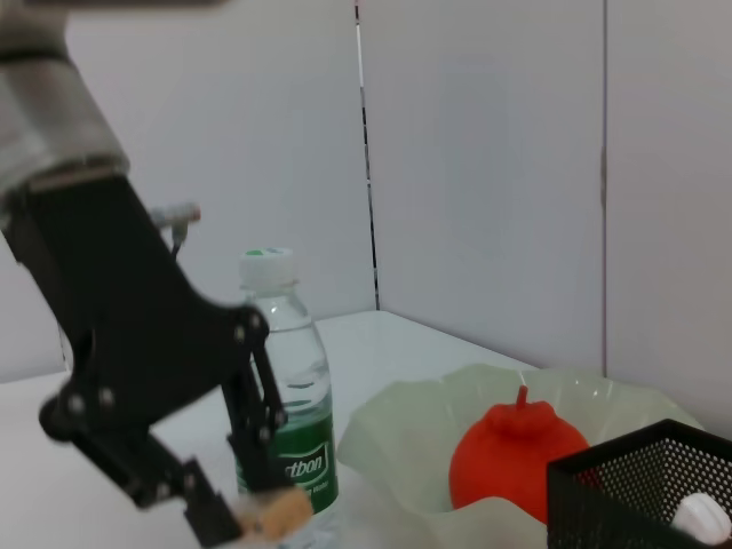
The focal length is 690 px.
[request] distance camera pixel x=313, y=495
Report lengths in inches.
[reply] 15.5 inches from the camera.
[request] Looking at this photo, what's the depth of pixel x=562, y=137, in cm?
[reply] About 64.0 centimeters from the camera.
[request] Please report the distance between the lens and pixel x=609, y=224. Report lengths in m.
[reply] Roughly 0.608 meters from the viewpoint.
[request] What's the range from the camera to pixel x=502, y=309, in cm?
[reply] Depth: 75.6 centimeters.
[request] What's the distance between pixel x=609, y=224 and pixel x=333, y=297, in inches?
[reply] Close to 17.5 inches.
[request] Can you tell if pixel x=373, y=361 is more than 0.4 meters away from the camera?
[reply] Yes
